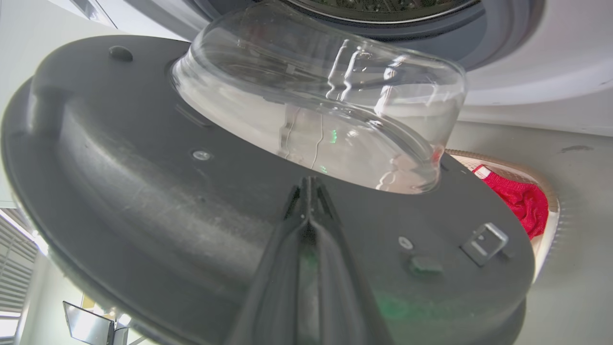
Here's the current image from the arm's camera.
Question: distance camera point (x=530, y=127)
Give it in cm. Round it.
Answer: approximately 45cm

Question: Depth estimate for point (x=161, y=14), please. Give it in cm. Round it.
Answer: approximately 32cm

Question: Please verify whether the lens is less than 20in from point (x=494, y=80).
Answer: yes

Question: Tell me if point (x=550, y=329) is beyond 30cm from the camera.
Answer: yes

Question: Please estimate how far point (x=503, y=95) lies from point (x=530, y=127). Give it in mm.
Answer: approximately 232mm

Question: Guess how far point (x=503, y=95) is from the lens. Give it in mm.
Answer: approximately 301mm

